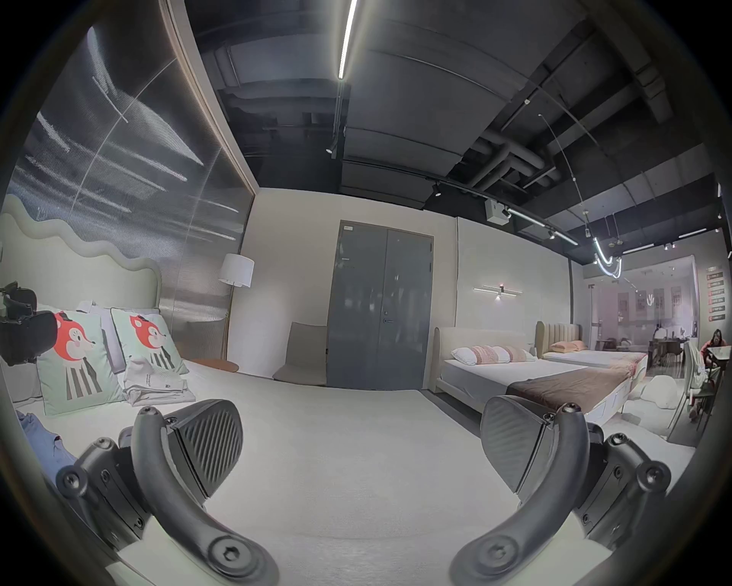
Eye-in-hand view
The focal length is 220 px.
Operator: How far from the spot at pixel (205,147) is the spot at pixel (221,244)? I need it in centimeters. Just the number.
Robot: 114.3
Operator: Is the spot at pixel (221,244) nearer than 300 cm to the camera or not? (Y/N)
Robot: Y
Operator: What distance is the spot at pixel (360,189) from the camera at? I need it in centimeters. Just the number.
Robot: 292.7
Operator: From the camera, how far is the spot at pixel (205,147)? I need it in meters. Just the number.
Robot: 1.373
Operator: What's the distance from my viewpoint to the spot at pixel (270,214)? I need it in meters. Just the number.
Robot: 2.838
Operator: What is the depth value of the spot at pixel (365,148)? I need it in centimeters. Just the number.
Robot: 206.6
